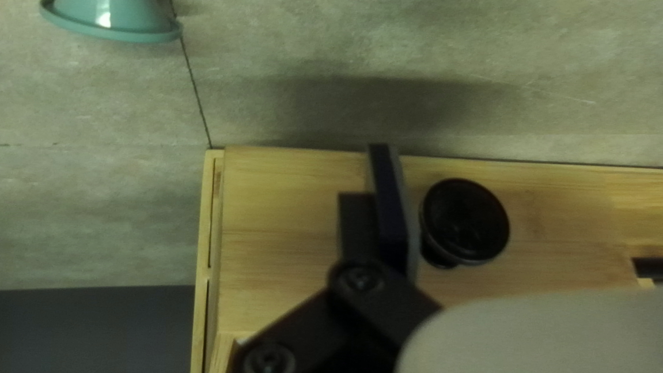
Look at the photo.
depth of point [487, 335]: 78 millimetres
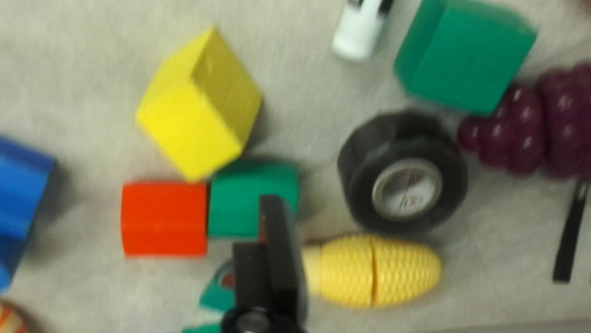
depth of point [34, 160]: 262 millimetres
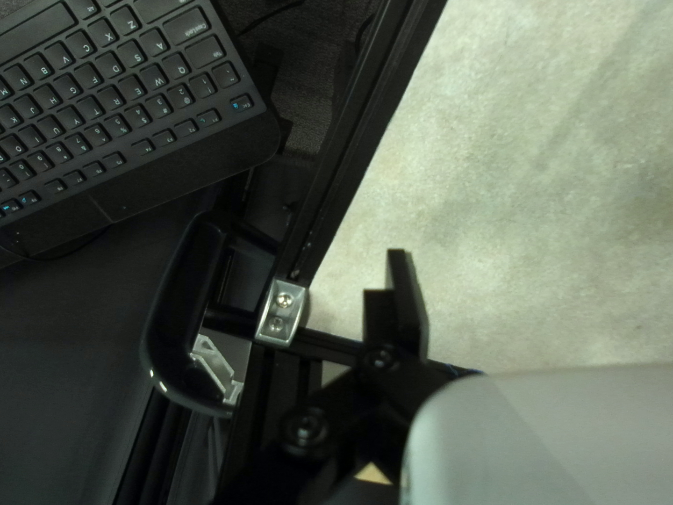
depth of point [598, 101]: 201 millimetres
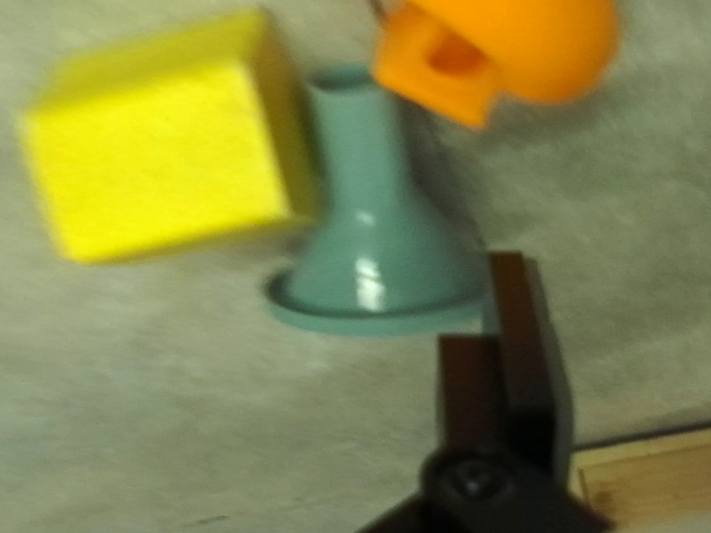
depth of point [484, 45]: 162 millimetres
